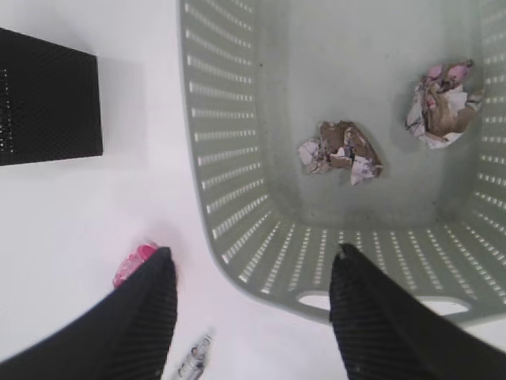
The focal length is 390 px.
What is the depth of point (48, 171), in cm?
30.1
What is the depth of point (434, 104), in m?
0.196
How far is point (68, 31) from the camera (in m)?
0.285
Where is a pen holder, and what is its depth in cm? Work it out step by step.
Position in the image: (47, 98)
Endpoints: (55, 43), (55, 160)
Size in the image = 160 − 43 = 117 px
Physical size ≈ 7.1 cm
Distance = focal length × physical size ÷ size in the image = 390 × 7.1 ÷ 117 = 23.7 cm
